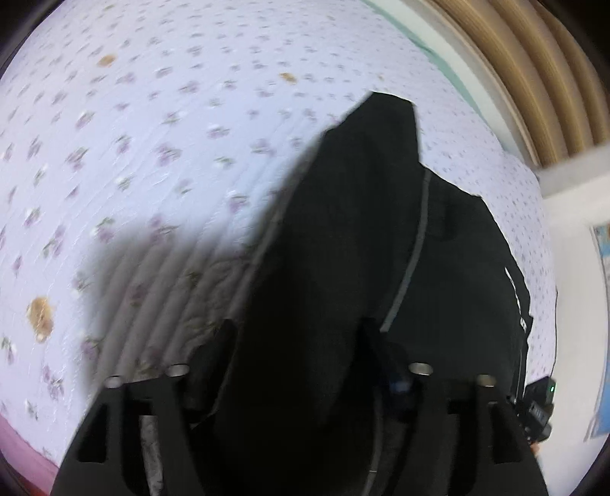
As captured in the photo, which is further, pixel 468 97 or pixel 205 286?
pixel 468 97

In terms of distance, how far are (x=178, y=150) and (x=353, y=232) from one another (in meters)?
0.13

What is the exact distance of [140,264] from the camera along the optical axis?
0.11m

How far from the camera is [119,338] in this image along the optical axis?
94 millimetres

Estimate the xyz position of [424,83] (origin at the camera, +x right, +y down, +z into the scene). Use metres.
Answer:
(0.324, -0.464, 0.420)

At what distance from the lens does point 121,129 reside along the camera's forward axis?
0.11 meters

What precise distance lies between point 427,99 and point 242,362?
60.9cm

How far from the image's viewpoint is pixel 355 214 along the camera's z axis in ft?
0.44

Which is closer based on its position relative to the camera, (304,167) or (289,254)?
(289,254)

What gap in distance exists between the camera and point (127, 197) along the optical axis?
0.11m

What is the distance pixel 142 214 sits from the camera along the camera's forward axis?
11.3 centimetres

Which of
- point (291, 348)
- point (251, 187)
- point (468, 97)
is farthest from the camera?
point (468, 97)

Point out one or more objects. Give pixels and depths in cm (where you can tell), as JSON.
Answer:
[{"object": "large black garment", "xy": [366, 237]}, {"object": "ribbed wooden headboard", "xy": [534, 76]}, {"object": "pale floral quilt", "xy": [160, 145], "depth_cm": 12.5}]

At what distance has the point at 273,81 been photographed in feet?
0.60

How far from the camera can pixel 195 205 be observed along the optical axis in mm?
131

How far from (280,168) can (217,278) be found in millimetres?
94

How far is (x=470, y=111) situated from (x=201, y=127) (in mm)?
854

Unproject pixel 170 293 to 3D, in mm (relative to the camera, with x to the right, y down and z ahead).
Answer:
(-71, 18, 114)
